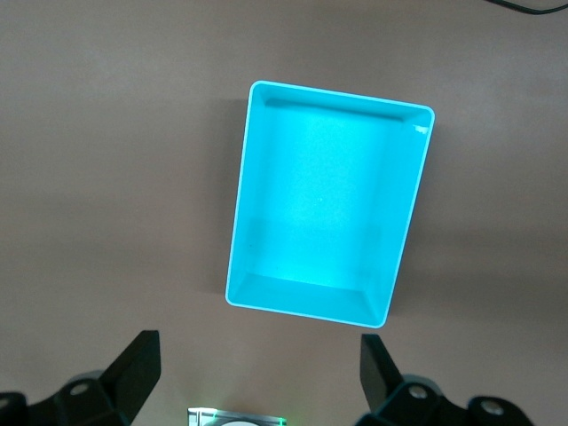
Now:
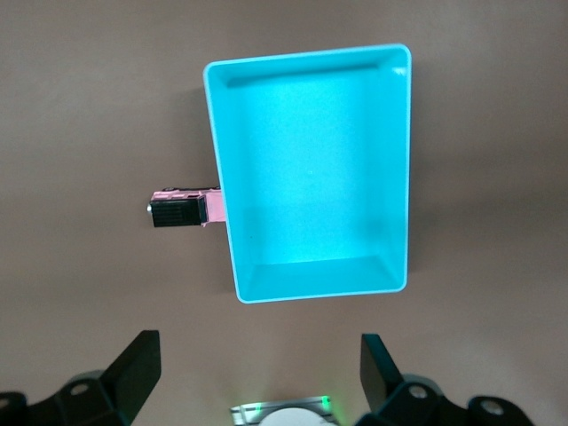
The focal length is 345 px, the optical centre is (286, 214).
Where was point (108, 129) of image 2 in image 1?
[148, 116]
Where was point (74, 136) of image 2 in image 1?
[116, 115]
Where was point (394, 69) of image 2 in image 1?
[417, 127]
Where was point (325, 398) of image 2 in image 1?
[282, 421]
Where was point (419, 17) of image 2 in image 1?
[449, 87]
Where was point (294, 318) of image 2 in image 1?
[271, 333]
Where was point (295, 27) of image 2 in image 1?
[338, 69]
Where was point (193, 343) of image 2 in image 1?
[170, 333]
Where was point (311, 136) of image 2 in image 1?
[329, 167]
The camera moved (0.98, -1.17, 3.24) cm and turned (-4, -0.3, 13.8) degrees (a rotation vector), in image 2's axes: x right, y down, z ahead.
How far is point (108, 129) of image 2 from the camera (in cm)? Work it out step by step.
Match in image 1: (148, 116)
Lens distortion: small
With the camera's turn undone = (148, 116) rotated by (4, 0.3, -13.8) degrees = (125, 126)
Parallax in x = 125 - 108 = 17 px
Pixels from centre = 125 - 286 = -161 px
Depth = (focal length * move right - pixels from centre * move ahead) / parallax = (345 * 0.98 - (-161) * 3.24) / 17 = (338.1 - (-521.64)) / 17 = 859.74 / 17 = 50.6 cm
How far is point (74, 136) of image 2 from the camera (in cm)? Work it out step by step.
Match in image 1: (116, 115)
Lens distortion: small
With the camera's turn undone = (116, 115) rotated by (4, 0.3, -13.8) degrees = (93, 133)
Parallax in x = 93 - 74 = 19 px
Pixels from centre = 93 - 286 = -193 px
Depth = (focal length * move right - pixels from centre * move ahead) / parallax = (345 * 0.98 - (-193) * 3.24) / 19 = (338.1 - (-625.32)) / 19 = 963.42 / 19 = 50.7 cm
